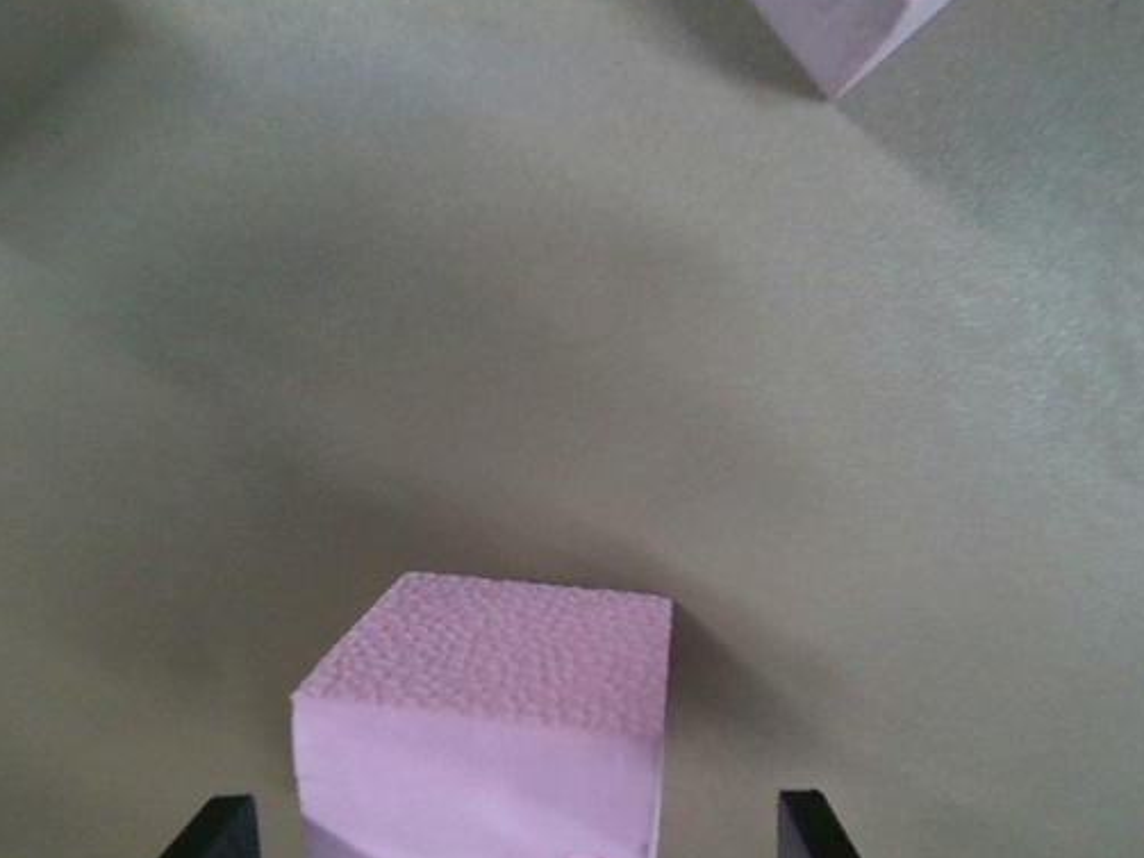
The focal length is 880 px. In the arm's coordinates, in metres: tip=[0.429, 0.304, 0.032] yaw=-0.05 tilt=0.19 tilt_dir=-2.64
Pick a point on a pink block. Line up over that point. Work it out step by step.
Pink block: at (485, 834)
Going straight down, the gripper lands at: (520, 804)
Offset right in the picture ≈ 0.000 m
Offset up in the picture ≈ 0.011 m (measured in the arm's xy plane; from this camera angle, the point appears below the landing spot)
Picture right, in the arm's axes = (cos(yaw), sin(yaw)) = (cos(-0.05), sin(-0.05)) = (0.999, -0.050)
Picture up, in the arm's axes = (-sin(yaw), cos(yaw)) = (0.050, 0.999)
Move = offset right · picture right + offset up · picture up = 0.000 · (0.999, -0.050) + 0.011 · (0.050, 0.999) = (0.001, 0.011) m
Target = tip + move = (0.429, 0.304) + (0.001, 0.011) = (0.430, 0.315) m
Length of the move = √(0.001² + 0.011²) = 0.011 m
Lined up before the move (within 0.02 m)? 0.011 < 0.02, so yes
